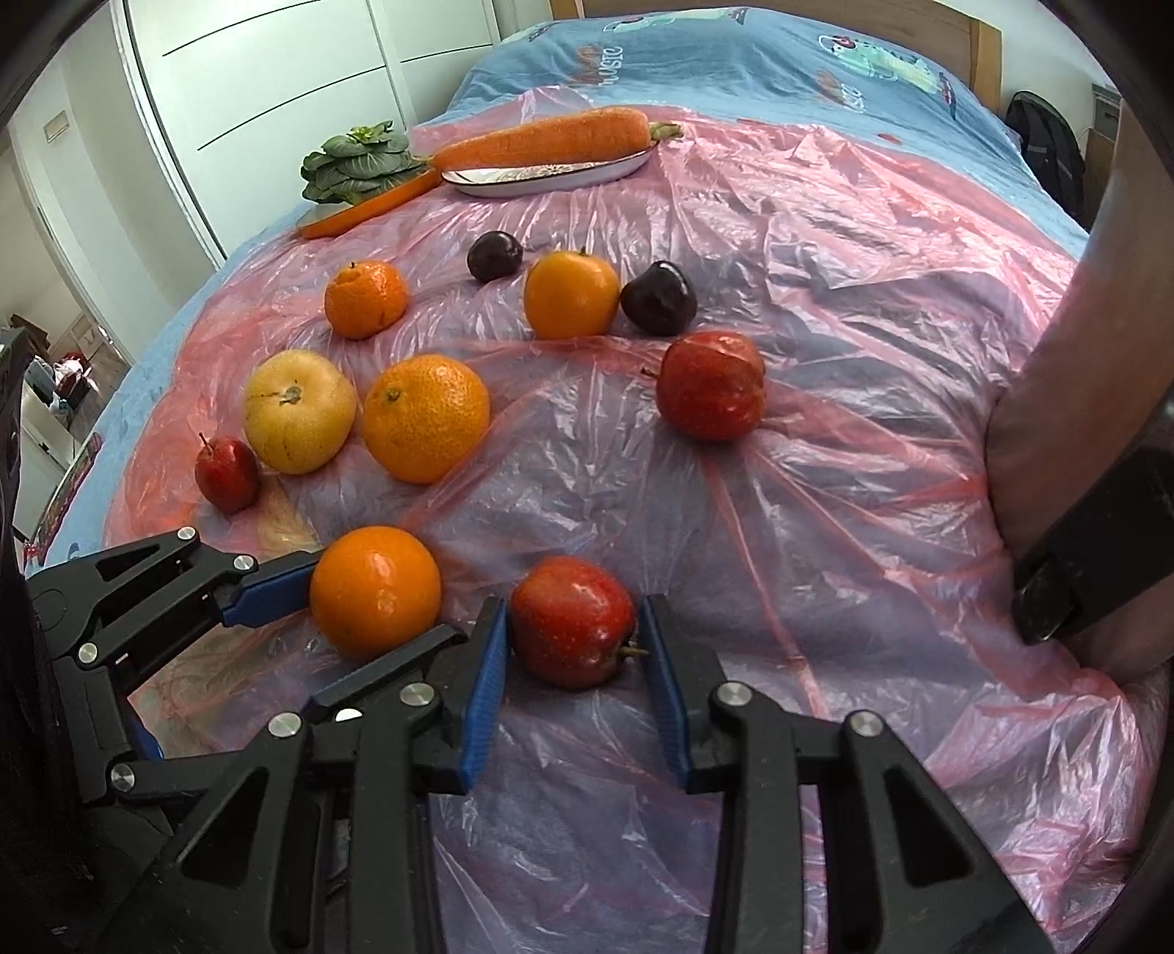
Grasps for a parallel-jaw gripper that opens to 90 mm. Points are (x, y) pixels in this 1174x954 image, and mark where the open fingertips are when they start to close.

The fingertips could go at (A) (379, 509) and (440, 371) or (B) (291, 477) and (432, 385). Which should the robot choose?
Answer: A

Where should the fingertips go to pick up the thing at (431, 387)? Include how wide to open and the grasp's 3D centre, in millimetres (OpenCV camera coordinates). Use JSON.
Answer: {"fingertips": [[352, 483], [514, 379]], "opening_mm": 68, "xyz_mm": [-49, -22, 149]}

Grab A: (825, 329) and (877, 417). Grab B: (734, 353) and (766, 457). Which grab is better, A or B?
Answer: B

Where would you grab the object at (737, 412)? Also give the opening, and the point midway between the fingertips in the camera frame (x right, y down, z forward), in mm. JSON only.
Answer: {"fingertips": [[620, 388], [803, 414]], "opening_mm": 59, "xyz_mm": [43, -29, 135]}

